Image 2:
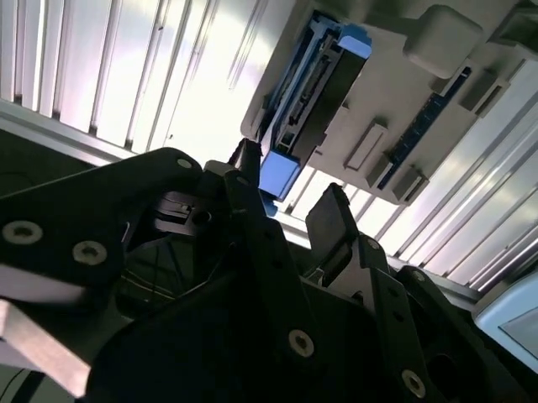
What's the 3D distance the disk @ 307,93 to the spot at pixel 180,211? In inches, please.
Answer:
4.3
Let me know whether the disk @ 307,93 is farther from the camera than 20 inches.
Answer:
No
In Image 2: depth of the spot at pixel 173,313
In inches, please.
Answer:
2.7
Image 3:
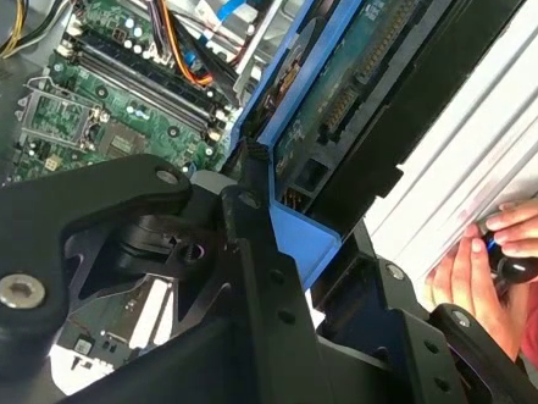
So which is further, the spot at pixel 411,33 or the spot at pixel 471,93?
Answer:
spot at pixel 471,93
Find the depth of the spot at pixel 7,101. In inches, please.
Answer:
16.1
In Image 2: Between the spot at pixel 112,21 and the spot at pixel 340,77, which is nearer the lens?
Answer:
spot at pixel 340,77
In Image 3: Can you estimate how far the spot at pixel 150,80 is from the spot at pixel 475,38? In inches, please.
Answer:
14.4
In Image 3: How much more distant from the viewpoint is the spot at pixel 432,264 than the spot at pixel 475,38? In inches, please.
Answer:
17.3
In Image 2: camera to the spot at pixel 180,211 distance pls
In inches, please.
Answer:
4.1
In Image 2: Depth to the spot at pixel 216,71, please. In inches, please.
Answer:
12.7
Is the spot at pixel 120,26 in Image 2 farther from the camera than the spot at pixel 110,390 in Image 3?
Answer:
Yes
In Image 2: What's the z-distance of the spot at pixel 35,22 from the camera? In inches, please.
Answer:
12.1
